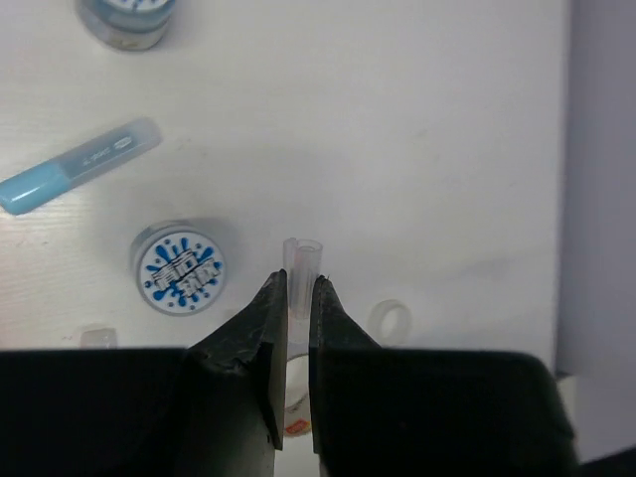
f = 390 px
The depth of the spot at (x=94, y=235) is 305mm.
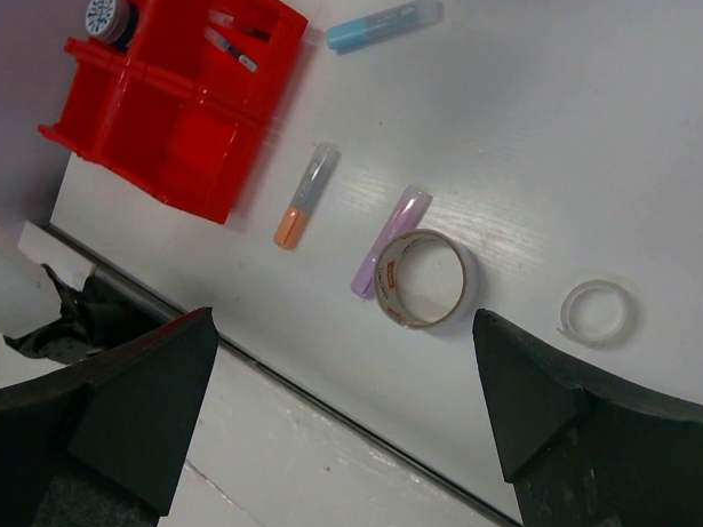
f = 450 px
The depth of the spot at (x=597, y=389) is 81mm.
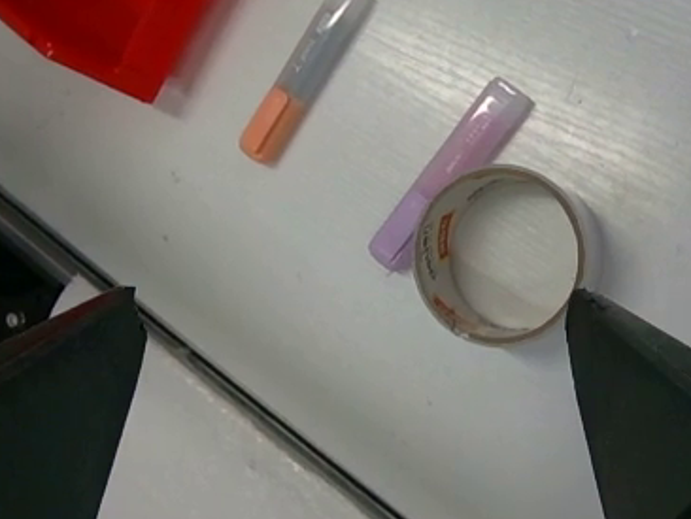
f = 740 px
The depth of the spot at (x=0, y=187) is 560mm.
